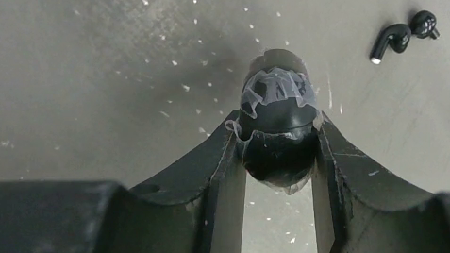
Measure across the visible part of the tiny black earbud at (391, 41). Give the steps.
Actual span ≈ 2.8 cm
Edge pixels: (372, 51), (411, 31)
Span in the image = √((411 - 372)² + (51 - 31)²) = 44 px
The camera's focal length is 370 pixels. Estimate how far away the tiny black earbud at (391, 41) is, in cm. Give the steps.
Depth = focal length × actual span / span in the image = 370 × 2.8 / 44 = 23.5 cm
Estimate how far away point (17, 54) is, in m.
0.12
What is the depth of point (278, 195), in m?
0.19
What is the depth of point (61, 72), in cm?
13.1
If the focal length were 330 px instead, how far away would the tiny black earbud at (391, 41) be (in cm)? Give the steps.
Depth = focal length × actual span / span in the image = 330 × 2.8 / 44 = 21.0 cm
